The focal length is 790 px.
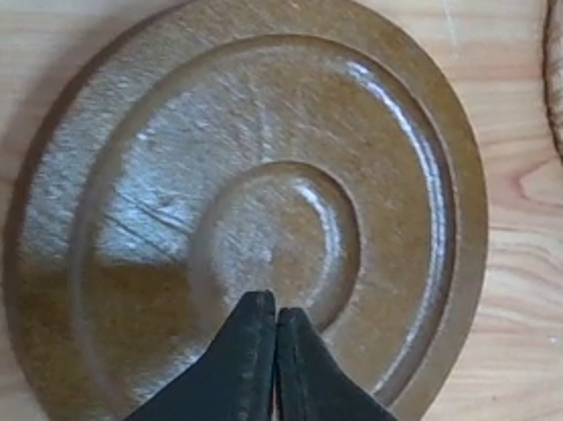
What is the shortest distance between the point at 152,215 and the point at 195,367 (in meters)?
0.05

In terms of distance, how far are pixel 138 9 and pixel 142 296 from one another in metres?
0.05

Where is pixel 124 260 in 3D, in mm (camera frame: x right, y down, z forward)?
(-29, 9, 146)

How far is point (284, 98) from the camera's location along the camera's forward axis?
158 millimetres

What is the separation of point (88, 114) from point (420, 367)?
97 mm

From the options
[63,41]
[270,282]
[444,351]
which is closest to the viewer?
[63,41]

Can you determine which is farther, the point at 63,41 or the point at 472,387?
the point at 472,387

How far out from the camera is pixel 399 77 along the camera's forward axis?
0.559ft

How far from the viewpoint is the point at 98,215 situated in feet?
0.47

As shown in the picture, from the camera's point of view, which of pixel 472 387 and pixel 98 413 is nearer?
pixel 98 413

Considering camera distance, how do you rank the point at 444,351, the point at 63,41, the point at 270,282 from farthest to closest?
the point at 444,351 → the point at 270,282 → the point at 63,41

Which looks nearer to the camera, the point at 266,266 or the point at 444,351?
the point at 266,266

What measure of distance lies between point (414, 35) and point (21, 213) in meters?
0.10

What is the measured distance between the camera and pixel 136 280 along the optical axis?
0.486 ft

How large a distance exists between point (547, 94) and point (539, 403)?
8.6cm

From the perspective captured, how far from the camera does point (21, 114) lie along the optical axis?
0.463 feet

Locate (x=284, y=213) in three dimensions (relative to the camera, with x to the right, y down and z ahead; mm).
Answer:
(1, 1, 163)

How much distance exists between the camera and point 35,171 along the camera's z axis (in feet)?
0.45

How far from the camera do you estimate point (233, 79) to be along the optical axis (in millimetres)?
152

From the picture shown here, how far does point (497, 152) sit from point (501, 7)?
0.118 ft

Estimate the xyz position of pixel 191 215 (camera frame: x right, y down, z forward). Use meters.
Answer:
(-0.017, 0.001, 0.152)

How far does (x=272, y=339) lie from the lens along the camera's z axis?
0.394 feet

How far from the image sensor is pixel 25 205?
0.14 m
